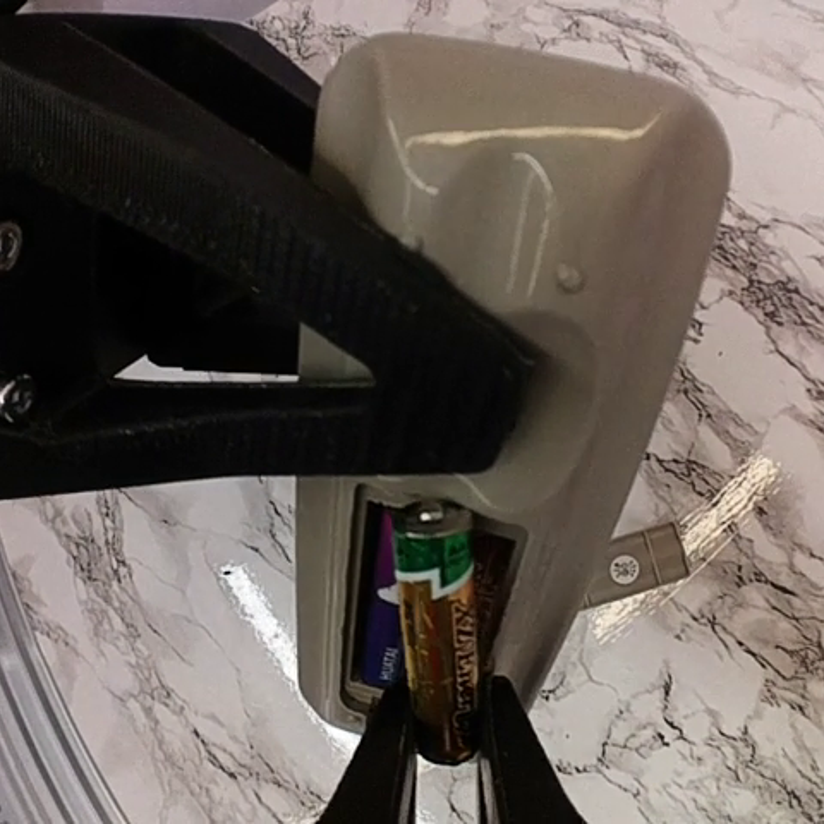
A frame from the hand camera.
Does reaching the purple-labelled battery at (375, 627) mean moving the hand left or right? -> left
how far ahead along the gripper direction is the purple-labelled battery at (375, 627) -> 0.6 centimeters
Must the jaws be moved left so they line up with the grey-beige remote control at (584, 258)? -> nope
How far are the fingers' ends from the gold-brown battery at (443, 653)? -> 2.0 centimeters
